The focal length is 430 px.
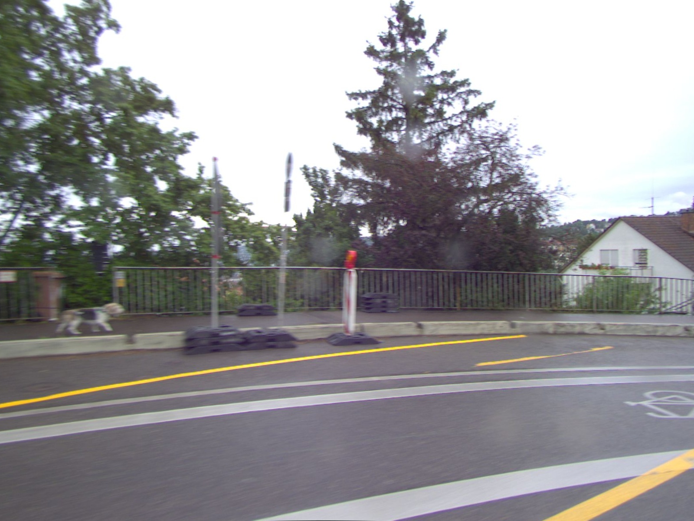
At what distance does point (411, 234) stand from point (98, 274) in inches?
297

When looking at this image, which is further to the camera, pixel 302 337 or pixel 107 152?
pixel 107 152

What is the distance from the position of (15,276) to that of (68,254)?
140cm

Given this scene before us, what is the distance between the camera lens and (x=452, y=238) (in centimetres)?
1150

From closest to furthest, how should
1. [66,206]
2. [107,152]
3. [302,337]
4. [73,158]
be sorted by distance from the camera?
[302,337] → [66,206] → [73,158] → [107,152]

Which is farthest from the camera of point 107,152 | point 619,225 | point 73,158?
point 619,225

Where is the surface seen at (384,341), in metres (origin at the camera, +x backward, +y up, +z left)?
(-7.25, -1.31, -0.62)

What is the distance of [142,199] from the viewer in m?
8.91

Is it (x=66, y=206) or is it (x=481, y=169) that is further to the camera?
(x=481, y=169)

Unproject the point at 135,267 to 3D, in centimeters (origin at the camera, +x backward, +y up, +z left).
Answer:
(-975, -15, 495)

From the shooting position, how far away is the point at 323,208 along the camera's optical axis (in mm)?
16557

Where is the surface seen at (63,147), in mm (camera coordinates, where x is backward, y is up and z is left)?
(-10443, 2725, 7145)

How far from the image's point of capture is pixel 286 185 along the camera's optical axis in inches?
247

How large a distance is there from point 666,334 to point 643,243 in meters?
29.4

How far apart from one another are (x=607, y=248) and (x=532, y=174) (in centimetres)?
3076

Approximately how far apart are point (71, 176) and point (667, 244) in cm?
3733

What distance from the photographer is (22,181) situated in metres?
9.35

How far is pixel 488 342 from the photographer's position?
7460mm

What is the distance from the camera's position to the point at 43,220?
10.1 meters

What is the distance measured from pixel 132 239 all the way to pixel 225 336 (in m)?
4.94

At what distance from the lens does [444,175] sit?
10.8 metres

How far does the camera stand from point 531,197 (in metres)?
11.5
